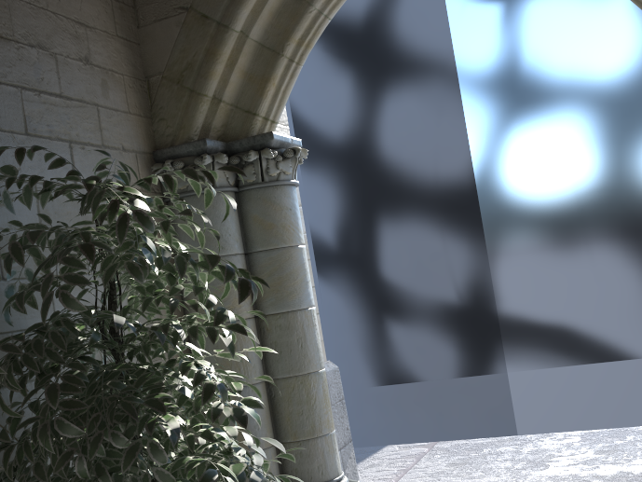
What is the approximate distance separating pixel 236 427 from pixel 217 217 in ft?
3.72

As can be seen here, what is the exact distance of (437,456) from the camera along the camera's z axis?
17.0ft

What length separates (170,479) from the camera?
5.45ft

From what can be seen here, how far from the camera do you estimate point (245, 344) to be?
287 centimetres

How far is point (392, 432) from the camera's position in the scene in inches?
354

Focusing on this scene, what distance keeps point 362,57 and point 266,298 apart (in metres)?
2.13

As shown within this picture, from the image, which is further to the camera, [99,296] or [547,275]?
[547,275]

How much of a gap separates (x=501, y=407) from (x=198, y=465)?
7.23 metres

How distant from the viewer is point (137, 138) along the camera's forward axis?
9.34ft

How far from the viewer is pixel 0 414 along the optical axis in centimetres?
202

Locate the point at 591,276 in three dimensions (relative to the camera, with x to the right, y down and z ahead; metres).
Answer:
(1.35, 0.18, 4.21)

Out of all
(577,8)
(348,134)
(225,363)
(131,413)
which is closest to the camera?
(131,413)

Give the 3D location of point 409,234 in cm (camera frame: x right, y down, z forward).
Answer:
(48, -3, 454)

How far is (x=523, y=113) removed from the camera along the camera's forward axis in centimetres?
433

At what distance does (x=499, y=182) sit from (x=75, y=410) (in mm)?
3162

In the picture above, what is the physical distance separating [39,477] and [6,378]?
0.22 m

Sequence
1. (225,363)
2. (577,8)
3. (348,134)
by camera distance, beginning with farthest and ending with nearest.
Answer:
(348,134) > (577,8) > (225,363)

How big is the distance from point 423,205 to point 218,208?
1871mm

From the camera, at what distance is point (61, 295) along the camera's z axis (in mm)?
1609

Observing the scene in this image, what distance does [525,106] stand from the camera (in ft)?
14.2

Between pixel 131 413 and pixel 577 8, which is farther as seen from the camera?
pixel 577 8

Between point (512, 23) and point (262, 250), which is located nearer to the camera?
point (262, 250)

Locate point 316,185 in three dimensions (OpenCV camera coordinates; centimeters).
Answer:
(-3, -32, 474)
